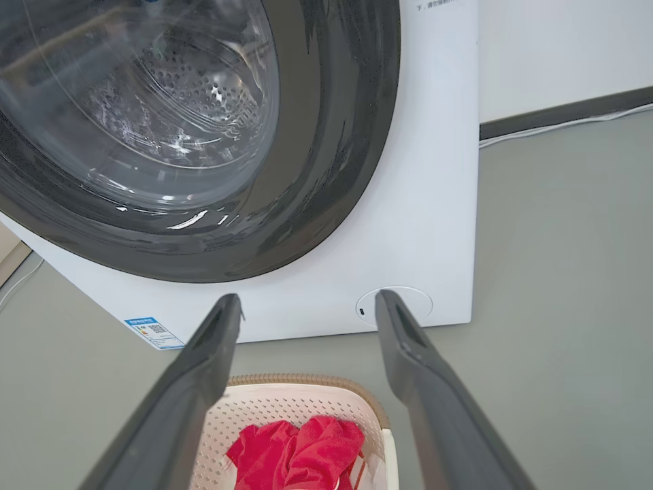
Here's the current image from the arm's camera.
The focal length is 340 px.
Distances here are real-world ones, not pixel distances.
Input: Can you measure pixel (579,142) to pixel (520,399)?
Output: 59.1 centimeters
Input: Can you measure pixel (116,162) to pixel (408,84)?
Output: 34.5 centimeters
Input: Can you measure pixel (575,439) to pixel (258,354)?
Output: 47.1 centimeters
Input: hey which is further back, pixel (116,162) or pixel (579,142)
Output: Pixel (579,142)
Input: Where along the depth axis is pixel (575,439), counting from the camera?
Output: 37.5 centimeters
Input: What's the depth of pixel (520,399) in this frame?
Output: 42.5 centimeters
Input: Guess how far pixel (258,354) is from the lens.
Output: 60.5 centimeters
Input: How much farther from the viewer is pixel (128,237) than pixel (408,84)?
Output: 11.5 centimeters
